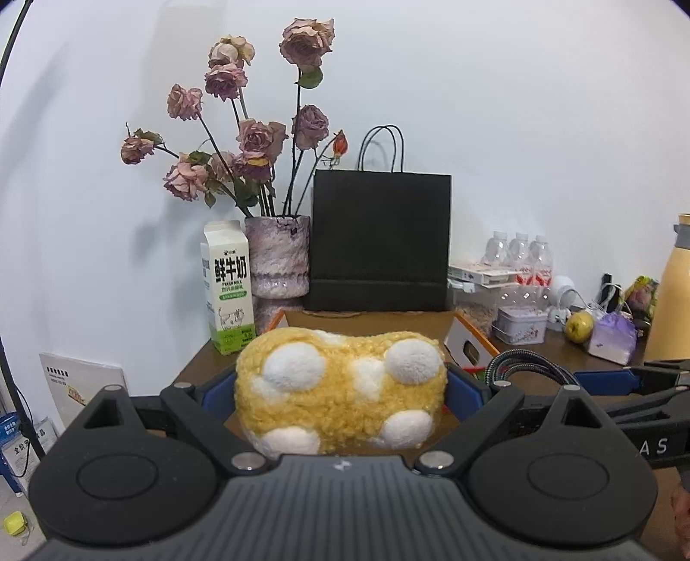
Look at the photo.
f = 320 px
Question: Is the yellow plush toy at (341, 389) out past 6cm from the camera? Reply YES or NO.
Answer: YES

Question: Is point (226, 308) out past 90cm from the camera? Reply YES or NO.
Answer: NO

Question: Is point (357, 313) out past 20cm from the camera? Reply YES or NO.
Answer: YES

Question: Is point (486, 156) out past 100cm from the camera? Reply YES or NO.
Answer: NO

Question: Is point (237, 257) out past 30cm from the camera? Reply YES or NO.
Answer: YES

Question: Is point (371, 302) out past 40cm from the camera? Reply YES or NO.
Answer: YES

